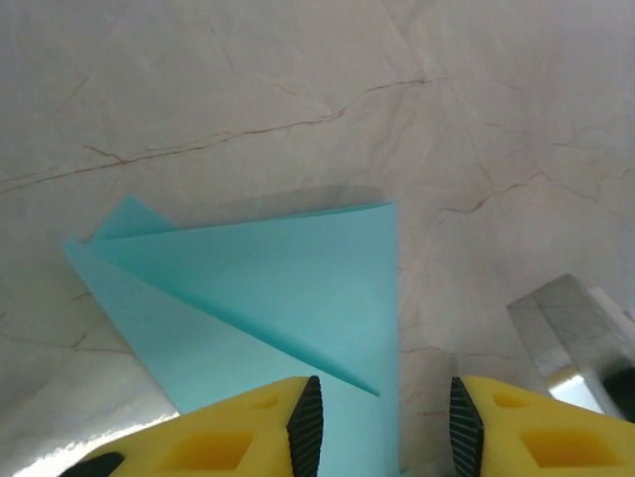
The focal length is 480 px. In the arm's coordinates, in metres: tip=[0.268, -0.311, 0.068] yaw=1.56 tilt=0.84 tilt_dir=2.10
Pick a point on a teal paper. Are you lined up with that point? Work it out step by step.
Teal paper: at (230, 310)
Where the gripper would land, going straight down: (259, 344)
Error right in the picture ≈ -0.008 m
Error up in the picture ≈ 0.011 m
Picture right, in the arm's axes = (cos(yaw), sin(yaw)) = (cos(1.56), sin(1.56)) = (0.011, 1.000)
Picture up, in the arm's axes = (-sin(yaw), cos(yaw)) = (-1.000, 0.011)
Move = error right · picture right + error up · picture up = -0.008 · (0.011, 1.000) + 0.011 · (-1.000, 0.011) = (-0.011, -0.008) m
Target = tip + move = (0.268, -0.311) + (-0.011, -0.008) = (0.257, -0.319) m
Distance to move = √((-0.011)² + (-0.008)²) = 0.014 m
Lined up (within 0.02 m)? 0.014 < 0.02, so yes
